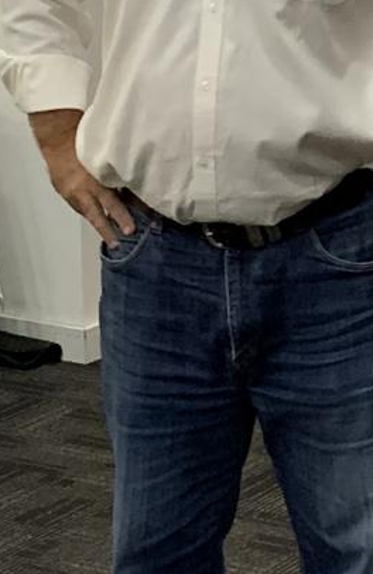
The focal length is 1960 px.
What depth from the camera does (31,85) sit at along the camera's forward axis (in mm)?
2215

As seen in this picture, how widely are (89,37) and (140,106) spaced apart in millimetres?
280

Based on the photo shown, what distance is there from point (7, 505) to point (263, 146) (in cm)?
180

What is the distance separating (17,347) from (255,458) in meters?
0.91

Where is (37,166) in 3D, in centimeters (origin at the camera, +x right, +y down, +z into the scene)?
(-35, -28, 457)

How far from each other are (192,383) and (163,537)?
0.19 metres

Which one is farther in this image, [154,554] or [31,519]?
[31,519]

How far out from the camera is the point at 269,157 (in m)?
2.03

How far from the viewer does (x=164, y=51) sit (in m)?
2.04

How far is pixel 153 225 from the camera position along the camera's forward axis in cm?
214

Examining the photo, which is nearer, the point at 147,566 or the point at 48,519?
the point at 147,566

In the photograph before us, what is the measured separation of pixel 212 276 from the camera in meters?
2.10

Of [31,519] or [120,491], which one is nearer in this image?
[120,491]

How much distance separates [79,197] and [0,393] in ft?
7.30

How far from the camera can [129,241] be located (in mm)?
2168

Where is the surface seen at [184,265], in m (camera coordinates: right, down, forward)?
(0.00, -0.02, 2.11)

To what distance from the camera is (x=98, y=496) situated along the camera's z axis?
371 cm

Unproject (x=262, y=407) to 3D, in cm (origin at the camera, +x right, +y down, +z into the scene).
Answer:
(8, 13, 218)

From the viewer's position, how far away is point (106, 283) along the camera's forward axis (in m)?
2.23

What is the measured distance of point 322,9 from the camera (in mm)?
2025

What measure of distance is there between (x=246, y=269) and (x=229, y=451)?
0.25 meters
